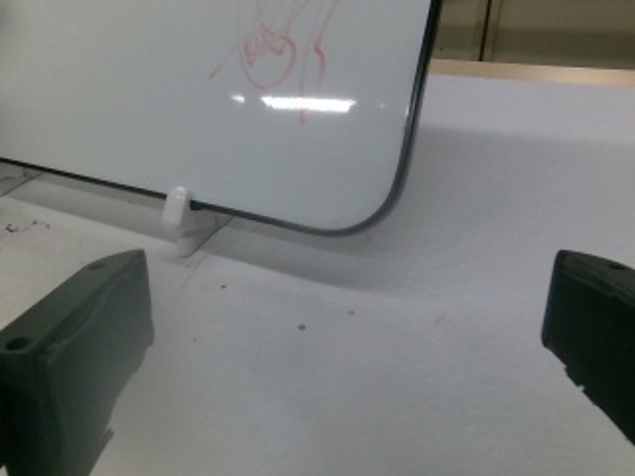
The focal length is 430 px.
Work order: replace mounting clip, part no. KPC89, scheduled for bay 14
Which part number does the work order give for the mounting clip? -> The work order gives the part number as KPC89.
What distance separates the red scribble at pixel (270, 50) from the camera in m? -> about 0.197 meters
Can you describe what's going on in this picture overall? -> Two dark gripper jaws reach in from the left and right edges, open over a pale, speckled surface. Above them is a glossy white board with a dark rim, a rounded corner and some red marks on it. A small white clip or support sits at the board's lower edge, and a light wood-coloured strip is visible at the top right.
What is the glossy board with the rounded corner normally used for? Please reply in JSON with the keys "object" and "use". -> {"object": "whiteboard", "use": "writing and drawing with erasable markers"}
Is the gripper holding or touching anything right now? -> No, its jaws are empty.
